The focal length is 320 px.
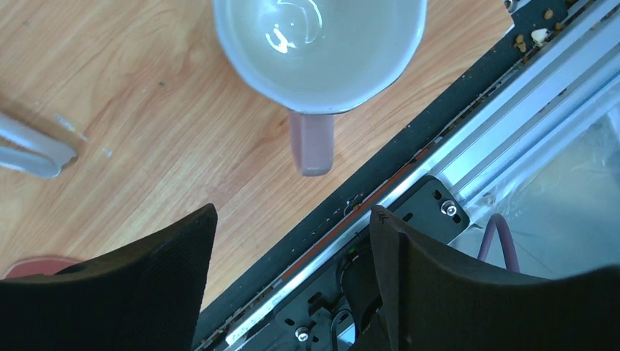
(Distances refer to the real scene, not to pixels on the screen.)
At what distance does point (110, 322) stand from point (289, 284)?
0.240 m

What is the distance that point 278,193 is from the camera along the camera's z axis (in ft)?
0.849

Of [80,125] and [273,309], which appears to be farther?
[273,309]

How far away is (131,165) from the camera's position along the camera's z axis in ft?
0.758

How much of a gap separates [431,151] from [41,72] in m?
0.296

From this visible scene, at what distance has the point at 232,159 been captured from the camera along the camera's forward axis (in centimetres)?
24.3

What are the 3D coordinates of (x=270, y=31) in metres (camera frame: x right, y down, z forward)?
(-0.024, -0.096, 0.212)

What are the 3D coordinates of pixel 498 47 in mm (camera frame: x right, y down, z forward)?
(164, -108, 266)

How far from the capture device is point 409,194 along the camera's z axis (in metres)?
0.277

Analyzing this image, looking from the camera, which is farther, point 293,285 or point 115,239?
point 293,285

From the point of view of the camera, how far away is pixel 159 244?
0.095m

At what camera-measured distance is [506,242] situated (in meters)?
0.294

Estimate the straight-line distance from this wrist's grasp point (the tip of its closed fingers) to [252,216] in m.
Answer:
0.121

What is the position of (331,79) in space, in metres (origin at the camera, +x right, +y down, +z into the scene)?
(0.011, -0.042, 0.138)

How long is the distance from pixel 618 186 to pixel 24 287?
44.5cm

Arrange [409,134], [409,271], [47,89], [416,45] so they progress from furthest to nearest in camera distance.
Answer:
1. [409,134]
2. [47,89]
3. [416,45]
4. [409,271]

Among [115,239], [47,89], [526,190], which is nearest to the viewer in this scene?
[47,89]

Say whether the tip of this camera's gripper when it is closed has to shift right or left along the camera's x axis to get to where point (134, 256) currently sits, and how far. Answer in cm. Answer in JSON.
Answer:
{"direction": "left", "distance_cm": 4.2}

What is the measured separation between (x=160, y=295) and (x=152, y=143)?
16.5 centimetres

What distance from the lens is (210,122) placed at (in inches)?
9.08

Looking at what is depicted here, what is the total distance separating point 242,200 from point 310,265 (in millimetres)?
92

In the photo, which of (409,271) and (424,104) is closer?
(409,271)

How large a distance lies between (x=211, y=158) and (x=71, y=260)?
0.141 meters

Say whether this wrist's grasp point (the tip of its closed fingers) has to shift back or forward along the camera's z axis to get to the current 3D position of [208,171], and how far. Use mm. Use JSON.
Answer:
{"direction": "forward", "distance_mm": 94}

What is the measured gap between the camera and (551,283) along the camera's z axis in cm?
4.3

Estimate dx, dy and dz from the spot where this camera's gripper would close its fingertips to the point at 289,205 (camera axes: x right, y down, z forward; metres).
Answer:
(-0.008, 0.007, 0.115)

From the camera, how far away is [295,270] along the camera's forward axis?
0.298 meters
